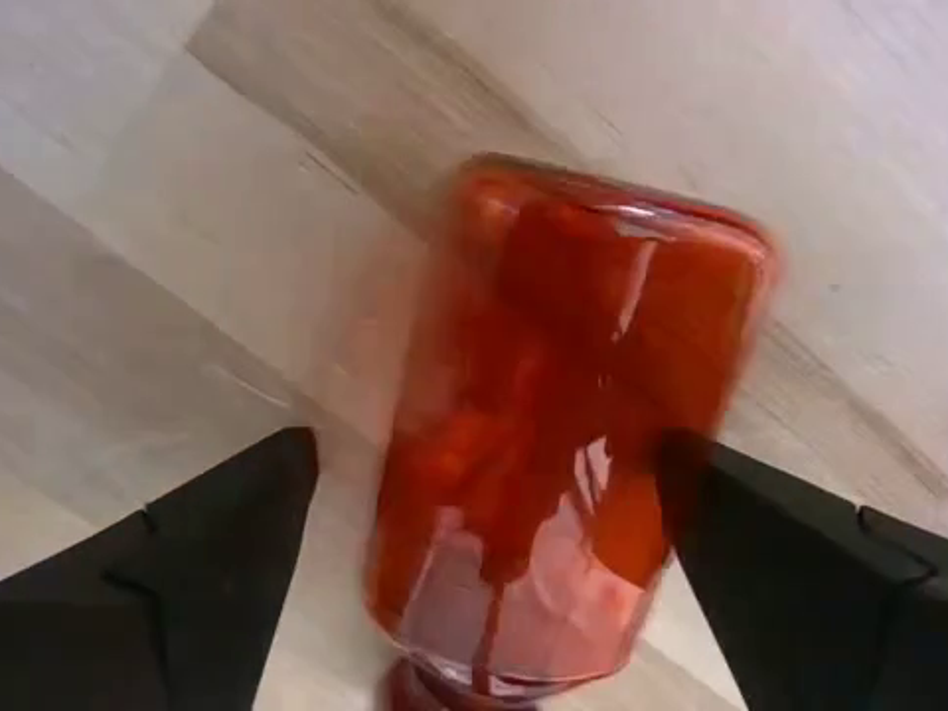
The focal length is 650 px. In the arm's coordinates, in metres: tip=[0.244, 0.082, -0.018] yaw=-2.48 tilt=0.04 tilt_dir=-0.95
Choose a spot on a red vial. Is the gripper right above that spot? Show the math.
Red vial: at (569, 427)
Spot straight below the gripper: (503, 466)
Offset right in the image ≈ 0.007 m
Offset up in the image ≈ 0.014 m
Image right, in the arm's axes = (cos(yaw), sin(yaw)) = (cos(-2.48), sin(-2.48)) = (-0.789, -0.614)
Image up, in the arm's axes = (-sin(yaw), cos(yaw)) = (0.614, -0.789)
Move = offset right × image right + offset up × image up = 0.007 × (-0.789, -0.614) + 0.014 × (0.614, -0.789) = (0.003, -0.015) m
Goal = tip + move = (0.244, 0.082) + (0.003, -0.015) = (0.247, 0.067) m
Length of the move = √(0.003² + (-0.015)²) = 0.015 m
Lined up (within 0.02 m)? 0.015 < 0.02, so yes
